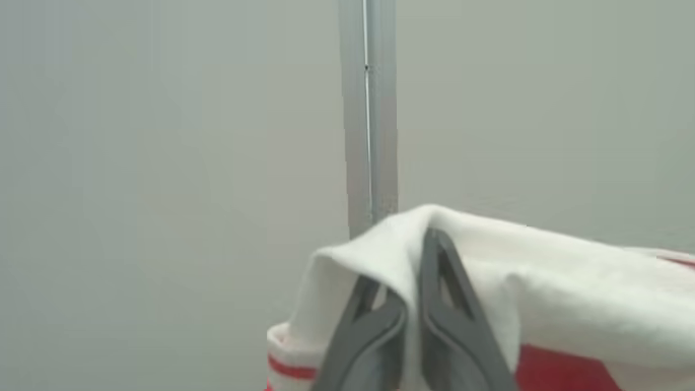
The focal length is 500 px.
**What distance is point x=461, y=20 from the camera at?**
approximately 57.9 cm

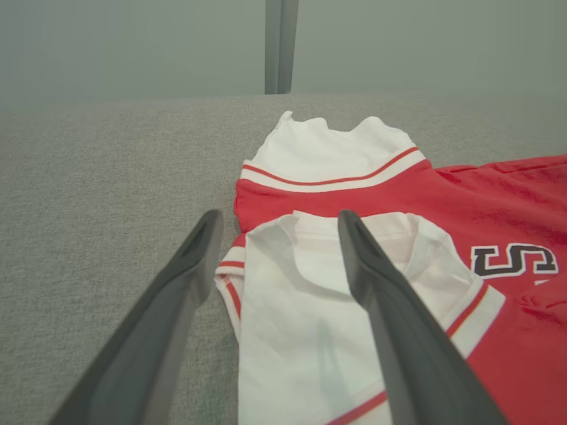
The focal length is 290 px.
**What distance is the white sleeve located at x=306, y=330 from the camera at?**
approximately 14.2 cm

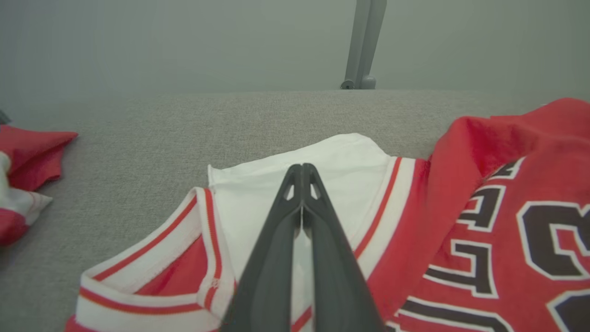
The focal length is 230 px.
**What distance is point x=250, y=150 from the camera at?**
approximately 18.6 cm

